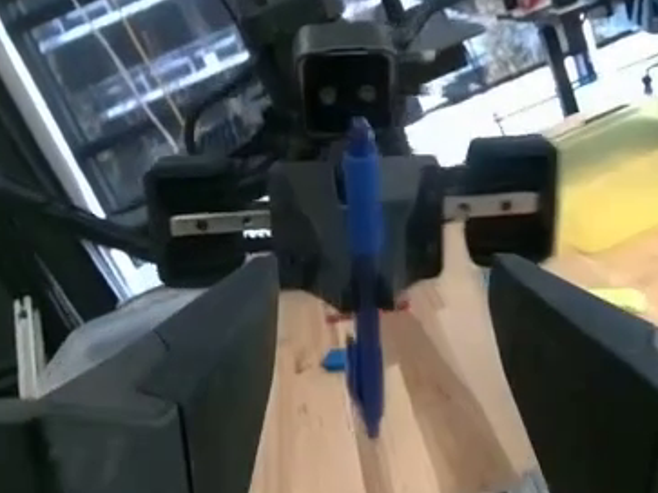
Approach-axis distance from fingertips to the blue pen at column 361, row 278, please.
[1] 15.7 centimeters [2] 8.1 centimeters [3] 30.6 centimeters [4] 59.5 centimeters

2

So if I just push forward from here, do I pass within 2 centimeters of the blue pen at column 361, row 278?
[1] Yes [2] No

2

